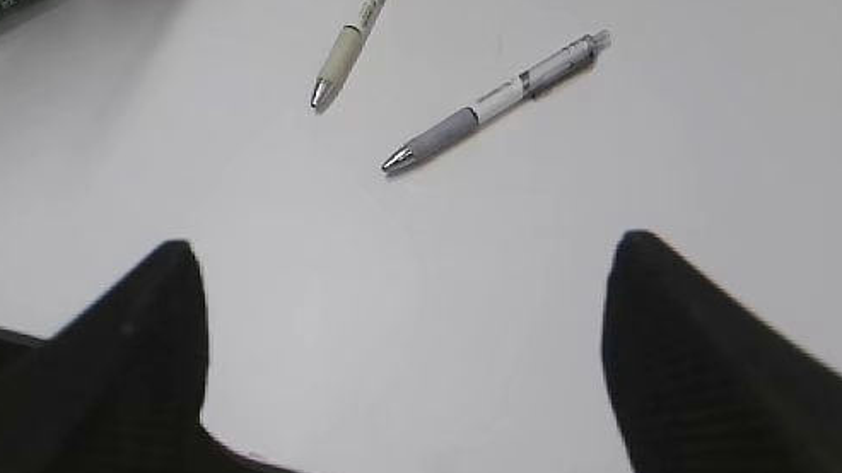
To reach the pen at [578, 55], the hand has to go right.
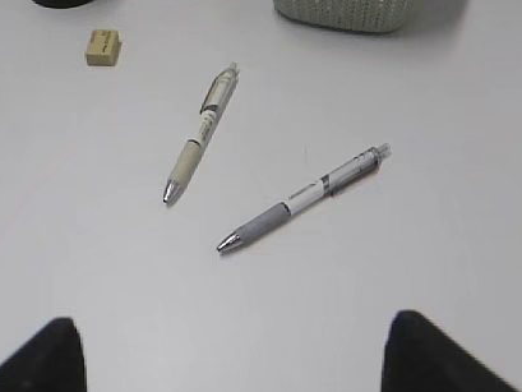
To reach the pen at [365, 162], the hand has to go right.
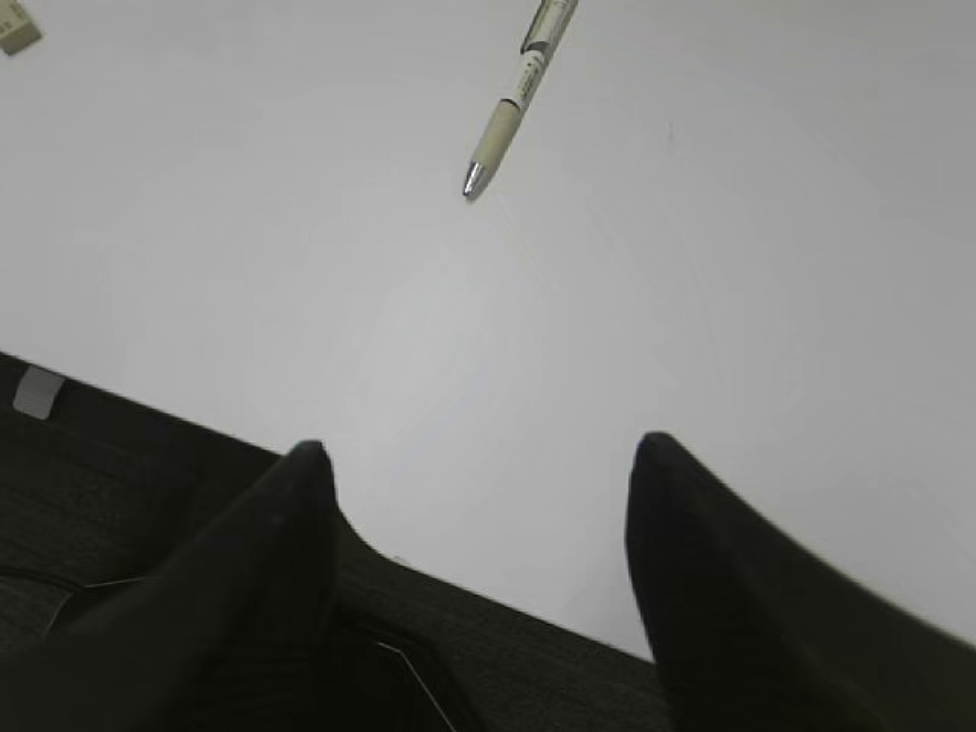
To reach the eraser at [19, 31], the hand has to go left.
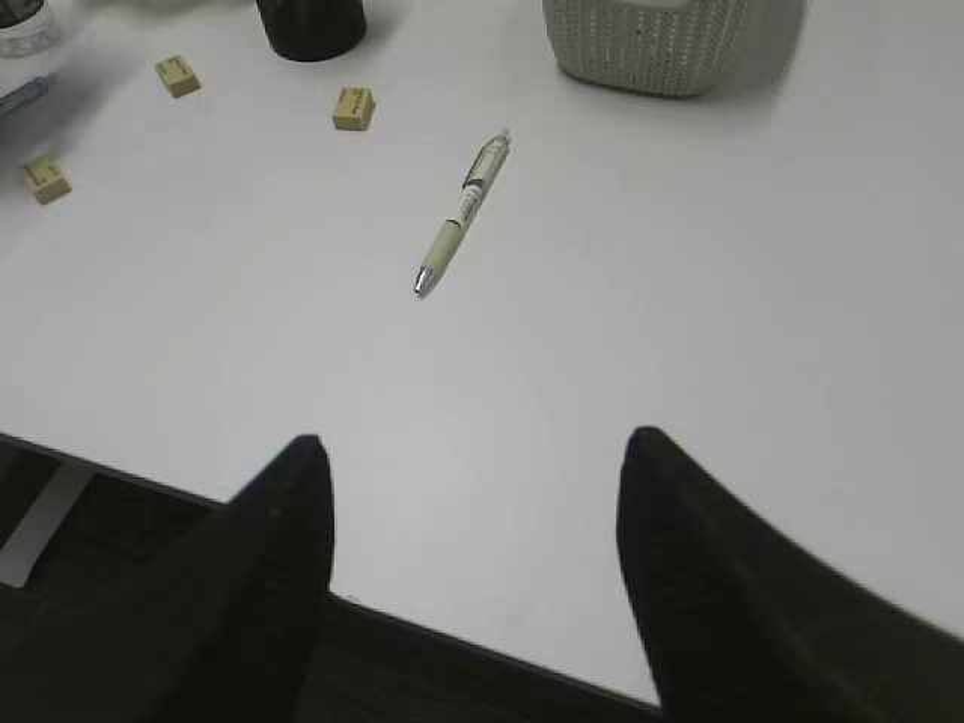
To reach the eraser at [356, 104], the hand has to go left.
